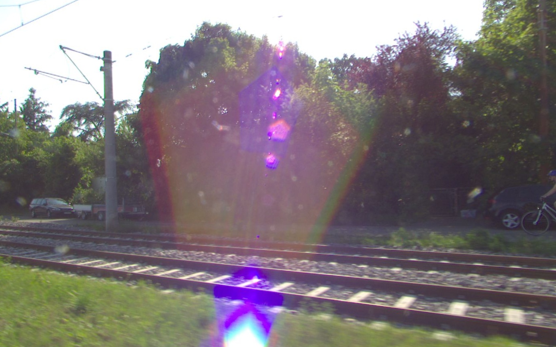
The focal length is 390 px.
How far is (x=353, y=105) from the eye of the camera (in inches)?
711

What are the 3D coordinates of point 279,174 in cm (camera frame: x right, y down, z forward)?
(6, 5, 1887)

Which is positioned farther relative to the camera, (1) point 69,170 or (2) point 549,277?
(1) point 69,170

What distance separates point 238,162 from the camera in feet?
67.8

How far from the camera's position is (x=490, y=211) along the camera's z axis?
13.7 m

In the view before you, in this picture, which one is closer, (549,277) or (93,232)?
(549,277)

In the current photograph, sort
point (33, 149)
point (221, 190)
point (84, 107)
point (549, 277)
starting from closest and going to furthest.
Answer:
1. point (549, 277)
2. point (221, 190)
3. point (33, 149)
4. point (84, 107)

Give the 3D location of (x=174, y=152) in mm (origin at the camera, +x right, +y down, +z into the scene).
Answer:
(-5984, -1173, 22618)

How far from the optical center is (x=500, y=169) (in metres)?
16.2

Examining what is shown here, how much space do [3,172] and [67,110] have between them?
20.1 metres

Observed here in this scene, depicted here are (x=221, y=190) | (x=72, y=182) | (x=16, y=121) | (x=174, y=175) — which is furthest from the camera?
(x=16, y=121)

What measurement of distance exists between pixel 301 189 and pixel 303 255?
10.6 m

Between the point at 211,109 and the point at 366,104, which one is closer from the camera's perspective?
the point at 366,104

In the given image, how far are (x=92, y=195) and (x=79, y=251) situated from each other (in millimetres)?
20600

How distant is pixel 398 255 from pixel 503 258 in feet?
6.78

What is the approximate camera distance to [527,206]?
13.0m

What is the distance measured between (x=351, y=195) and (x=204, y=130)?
33.2ft

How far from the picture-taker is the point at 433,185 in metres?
19.9

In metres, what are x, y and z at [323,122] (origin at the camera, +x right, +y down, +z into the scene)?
(1.93, -2.09, 17.17)

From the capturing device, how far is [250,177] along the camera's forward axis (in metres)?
20.7

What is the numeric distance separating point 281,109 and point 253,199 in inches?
182

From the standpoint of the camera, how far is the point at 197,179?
22357mm

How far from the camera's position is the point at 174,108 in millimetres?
21579
